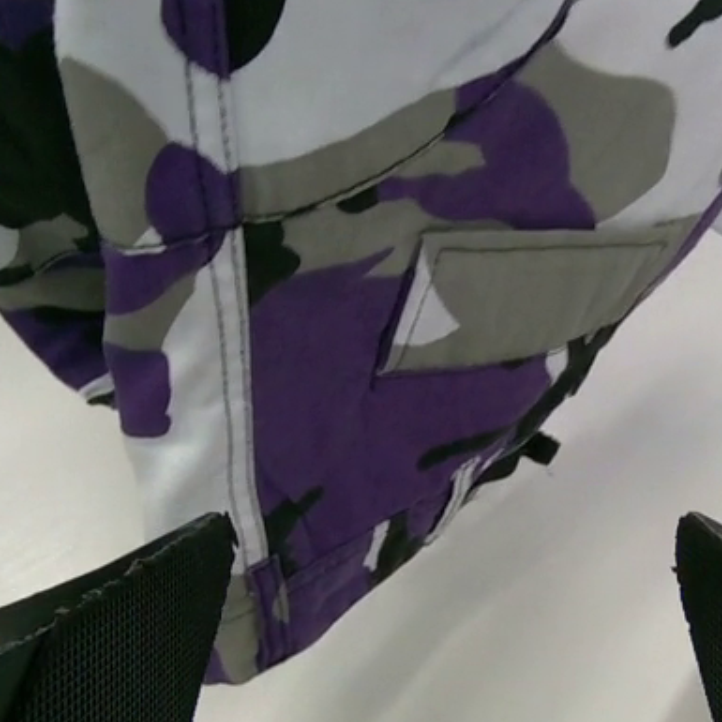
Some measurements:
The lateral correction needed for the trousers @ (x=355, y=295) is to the left.
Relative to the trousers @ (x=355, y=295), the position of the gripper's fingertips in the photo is lower.
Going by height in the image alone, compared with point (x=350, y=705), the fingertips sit higher.
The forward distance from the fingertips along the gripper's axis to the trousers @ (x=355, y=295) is 6.5cm.
